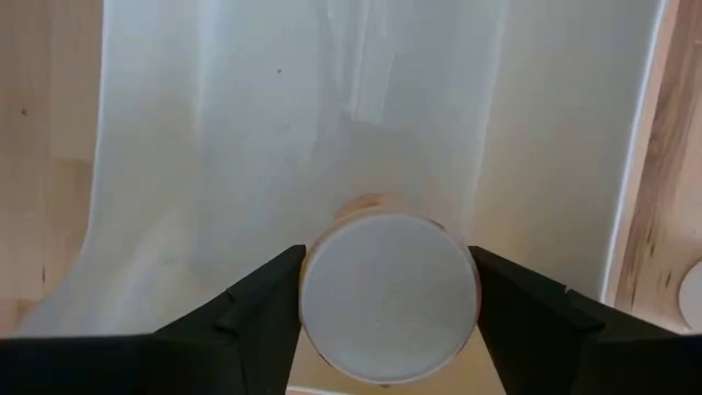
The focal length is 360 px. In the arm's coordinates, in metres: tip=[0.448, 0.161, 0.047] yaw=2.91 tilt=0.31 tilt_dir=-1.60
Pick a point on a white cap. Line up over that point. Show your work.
White cap: at (389, 296)
Going straight down, the gripper lands at: (390, 258)
Error right in the picture ≈ -0.001 m
Error up in the picture ≈ -0.003 m
Picture right, in the arm's axes = (cos(yaw), sin(yaw)) = (cos(2.91), sin(2.91)) = (-0.973, 0.230)
Picture up, in the arm's axes = (-sin(yaw), cos(yaw)) = (-0.230, -0.973)
Move = error right · picture right + error up · picture up = -0.001 · (-0.973, 0.230) + (-0.003) · (-0.230, -0.973) = (0.002, 0.003) m
Goal = tip + move = (0.448, 0.161) + (0.002, 0.003) = (0.450, 0.164) m
Length of the move = √(0.002² + 0.003²) = 0.004 m
Lined up already (within 0.02 m)? 0.004 < 0.02, so yes
